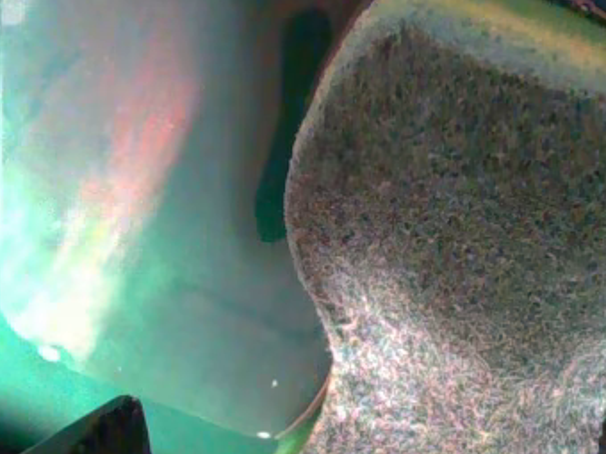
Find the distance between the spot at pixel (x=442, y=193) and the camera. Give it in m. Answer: Roughly 0.070 m from the viewpoint.
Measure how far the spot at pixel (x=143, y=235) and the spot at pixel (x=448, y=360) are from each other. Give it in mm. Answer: My estimate is 69 mm.
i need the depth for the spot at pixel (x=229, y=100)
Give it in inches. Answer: Approximately 4.1 in.
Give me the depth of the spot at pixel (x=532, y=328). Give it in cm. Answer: Looks like 7.7 cm.
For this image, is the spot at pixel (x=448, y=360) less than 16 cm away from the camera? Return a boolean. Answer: True
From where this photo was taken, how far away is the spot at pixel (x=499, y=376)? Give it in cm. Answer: Looks like 8.4 cm.
